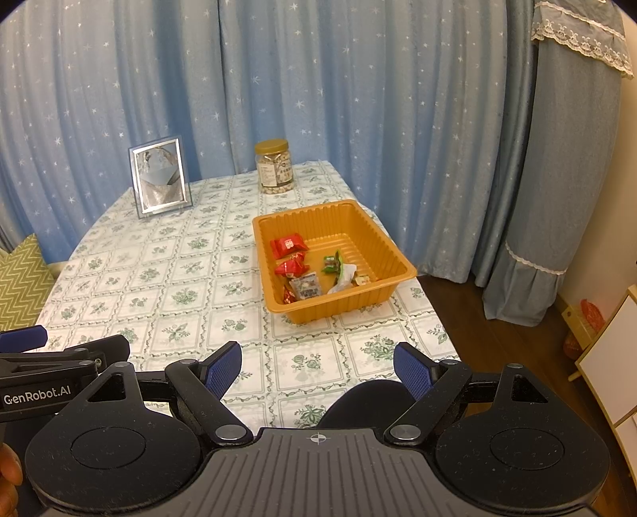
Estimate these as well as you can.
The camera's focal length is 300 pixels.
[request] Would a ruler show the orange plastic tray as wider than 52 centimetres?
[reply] no
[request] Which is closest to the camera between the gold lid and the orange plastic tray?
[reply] the orange plastic tray
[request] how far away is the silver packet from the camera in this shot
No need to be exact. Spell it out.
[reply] forty-seven centimetres
